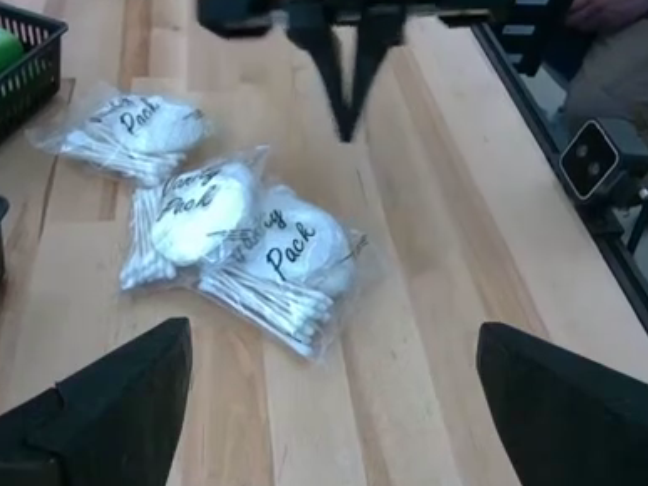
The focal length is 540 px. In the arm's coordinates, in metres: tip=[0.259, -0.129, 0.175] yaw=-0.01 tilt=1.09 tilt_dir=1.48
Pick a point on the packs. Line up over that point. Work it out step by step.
Packs: at (297, 255)
Spot straight below the gripper: below the image
Offset right in the image: about 0.013 m
Offset up in the image: about 0.138 m
Image right, in the arm's axes = (cos(yaw), sin(yaw)) = (cos(-0.01), sin(-0.01)) = (1.000, -0.010)
Image up, in the arm's axes = (-sin(yaw), cos(yaw)) = (0.010, 1.000)
Move = offset right * image right + offset up * image up = 0.013 * (1.000, -0.010) + 0.138 * (0.010, 1.000) = (0.014, 0.138) m
New position = tip + move = (0.259, -0.129) + (0.014, 0.138) = (0.273, 0.009) m
Distance to move = sqrt(0.014^2 + 0.138^2) = 0.139 m
Lined up to begin with (within 0.02 m)? 0.139 >= 0.02, so no
